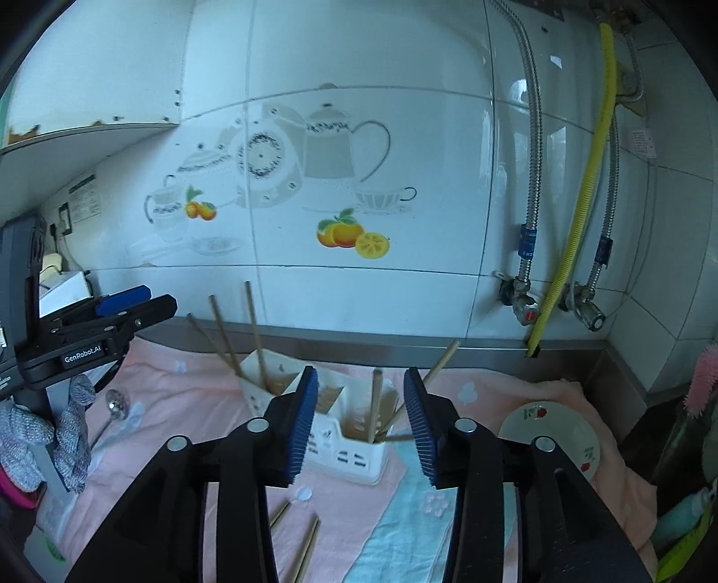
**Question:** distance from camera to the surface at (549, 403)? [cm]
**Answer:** 36.7 centimetres

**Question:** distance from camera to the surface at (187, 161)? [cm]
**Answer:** 32.5 centimetres

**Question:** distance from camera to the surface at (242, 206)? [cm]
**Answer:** 35.6 centimetres

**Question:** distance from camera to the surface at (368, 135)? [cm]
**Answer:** 29.6 centimetres

